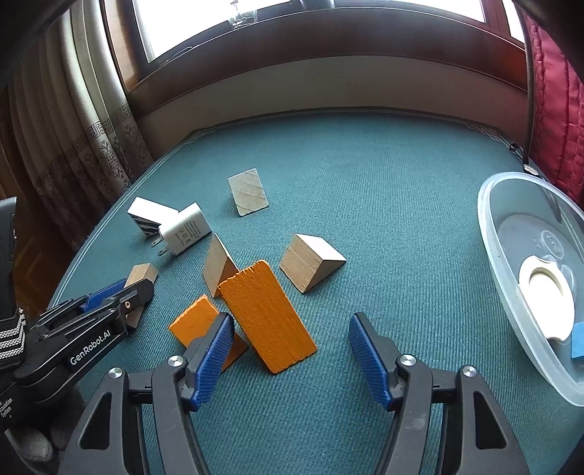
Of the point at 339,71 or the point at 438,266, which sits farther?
the point at 339,71

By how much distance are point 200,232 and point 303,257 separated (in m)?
0.107

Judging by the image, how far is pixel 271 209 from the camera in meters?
0.208

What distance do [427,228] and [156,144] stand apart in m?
0.758

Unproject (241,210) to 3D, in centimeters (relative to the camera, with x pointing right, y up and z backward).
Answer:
(-5.0, 4.5, -21.0)

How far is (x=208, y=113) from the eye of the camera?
1.506 ft

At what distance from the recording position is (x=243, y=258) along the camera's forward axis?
0.577 feet

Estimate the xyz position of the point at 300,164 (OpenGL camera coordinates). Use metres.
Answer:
(0.008, 0.111, -0.254)

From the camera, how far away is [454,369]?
0.092 meters

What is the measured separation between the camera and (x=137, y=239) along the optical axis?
23.3cm

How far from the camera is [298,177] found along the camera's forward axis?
0.776ft

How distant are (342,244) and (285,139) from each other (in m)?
0.236

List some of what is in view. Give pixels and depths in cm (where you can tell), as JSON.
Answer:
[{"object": "clear tub", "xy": [511, 292]}, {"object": "tape roll", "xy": [548, 299]}, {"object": "orange block", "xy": [268, 316], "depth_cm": 11.3}]

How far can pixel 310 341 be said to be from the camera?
0.118m

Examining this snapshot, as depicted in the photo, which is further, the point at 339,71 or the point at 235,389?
the point at 339,71

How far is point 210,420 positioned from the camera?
0.101m

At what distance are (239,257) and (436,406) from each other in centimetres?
17.2
